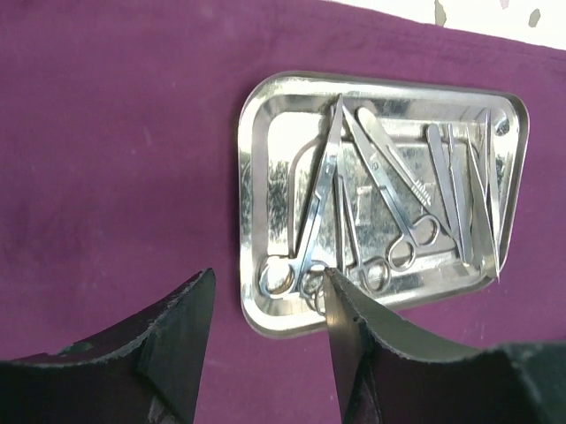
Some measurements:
Which has the lower depth value, the steel tray seen at (249, 191) or the spot at pixel (179, 380)? Answer: the spot at pixel (179, 380)
Check: the spot at pixel (89, 333) nearer than 4 in to camera? (Y/N) Answer: N
Where along the depth axis is the thin silver instruments seen at (389, 199), counting from the camera? Answer: 9.8 in
How far is the spot at pixel (533, 135) from me, looking through this camera? Answer: 11.9 in
From the viewpoint of this shot, is the spot at pixel (549, 116) under 5.1 in away? (Y/N) Answer: N
i need the depth for the spot at pixel (321, 34) Answer: 8.0 in
whats closer to the camera the spot at pixel (57, 317) or the spot at pixel (487, 271) Answer: the spot at pixel (57, 317)
